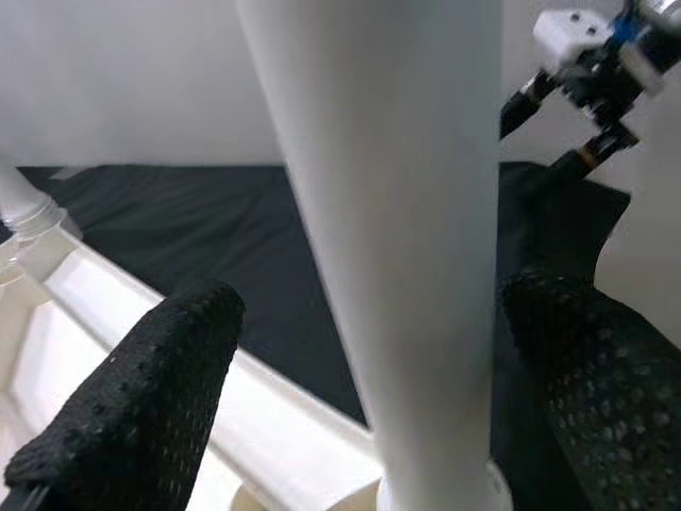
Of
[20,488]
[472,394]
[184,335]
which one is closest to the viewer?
[20,488]

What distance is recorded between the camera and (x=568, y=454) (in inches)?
2.85

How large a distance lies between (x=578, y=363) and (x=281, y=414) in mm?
277

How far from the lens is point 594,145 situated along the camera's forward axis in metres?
0.354

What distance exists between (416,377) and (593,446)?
0.037 metres

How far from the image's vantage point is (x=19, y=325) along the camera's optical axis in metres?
0.472

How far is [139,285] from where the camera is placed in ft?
1.598

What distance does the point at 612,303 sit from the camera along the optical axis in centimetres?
7.7

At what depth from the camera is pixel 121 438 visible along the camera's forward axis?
5.5 cm

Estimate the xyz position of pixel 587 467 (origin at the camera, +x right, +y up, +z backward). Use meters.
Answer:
(0.038, -0.034, -0.068)

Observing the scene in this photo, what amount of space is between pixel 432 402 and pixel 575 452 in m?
0.035

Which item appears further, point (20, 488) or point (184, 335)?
point (184, 335)

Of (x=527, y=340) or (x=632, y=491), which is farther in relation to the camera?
(x=527, y=340)

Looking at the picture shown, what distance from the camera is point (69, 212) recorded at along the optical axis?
0.712 meters

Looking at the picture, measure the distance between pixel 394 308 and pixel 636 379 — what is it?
4.1 cm

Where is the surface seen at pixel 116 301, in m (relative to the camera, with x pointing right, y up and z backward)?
(-0.247, -0.052, -0.474)

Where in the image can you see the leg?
(394, 213)

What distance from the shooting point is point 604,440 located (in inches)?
2.58
